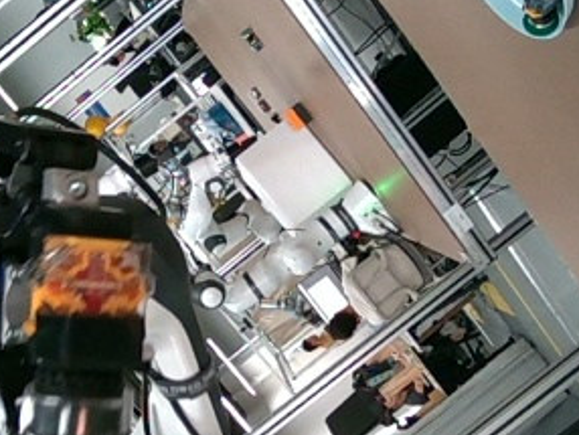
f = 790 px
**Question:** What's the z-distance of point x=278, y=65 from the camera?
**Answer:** Approximately 263.8 centimetres.

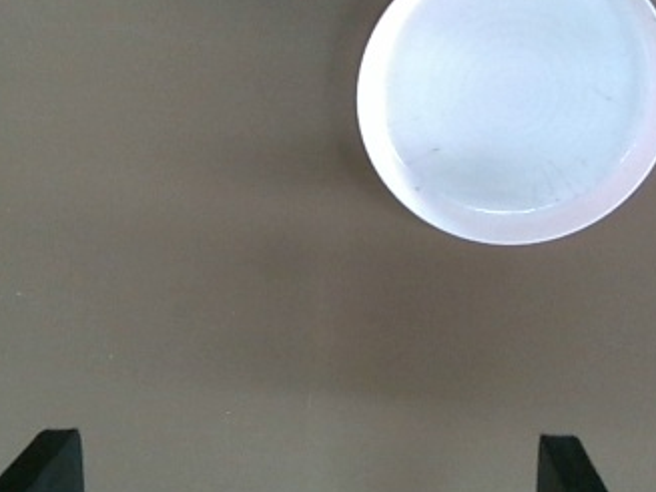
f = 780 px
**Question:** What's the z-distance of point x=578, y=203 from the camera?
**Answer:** Approximately 47.2 centimetres.

